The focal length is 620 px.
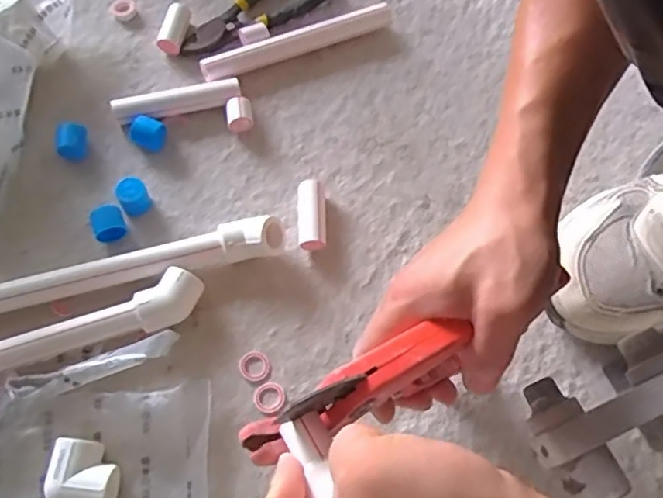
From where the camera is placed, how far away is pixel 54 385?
0.400 meters

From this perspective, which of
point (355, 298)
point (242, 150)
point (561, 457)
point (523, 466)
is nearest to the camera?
point (561, 457)

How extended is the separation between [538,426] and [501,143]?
162 millimetres

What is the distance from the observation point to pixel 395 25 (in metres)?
0.583

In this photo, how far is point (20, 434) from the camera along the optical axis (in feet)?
1.303

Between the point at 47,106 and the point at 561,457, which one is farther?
the point at 47,106

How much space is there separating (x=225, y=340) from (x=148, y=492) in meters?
0.110

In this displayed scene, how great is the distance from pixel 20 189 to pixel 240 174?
0.164 metres

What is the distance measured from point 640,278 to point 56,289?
1.321 ft

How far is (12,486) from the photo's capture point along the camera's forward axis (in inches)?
15.40

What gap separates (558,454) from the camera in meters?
0.338

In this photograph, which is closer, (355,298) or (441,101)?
(355,298)

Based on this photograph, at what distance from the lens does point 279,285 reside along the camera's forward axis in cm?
46.6

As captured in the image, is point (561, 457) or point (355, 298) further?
point (355, 298)

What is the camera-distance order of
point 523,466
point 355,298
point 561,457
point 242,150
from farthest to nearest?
1. point 242,150
2. point 355,298
3. point 523,466
4. point 561,457

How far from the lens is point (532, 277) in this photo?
319mm

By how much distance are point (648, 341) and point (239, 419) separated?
26.5 centimetres

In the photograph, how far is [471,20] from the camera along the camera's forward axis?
595 millimetres

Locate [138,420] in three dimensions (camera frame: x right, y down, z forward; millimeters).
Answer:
(-129, 114, 413)

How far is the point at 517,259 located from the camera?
32.1 centimetres

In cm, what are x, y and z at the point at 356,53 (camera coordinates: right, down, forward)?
(2.3, -17.9, 56.8)

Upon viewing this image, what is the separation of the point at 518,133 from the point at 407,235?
6.23 inches

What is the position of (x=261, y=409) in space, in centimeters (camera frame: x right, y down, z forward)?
(-4.8, 10.9, 42.5)
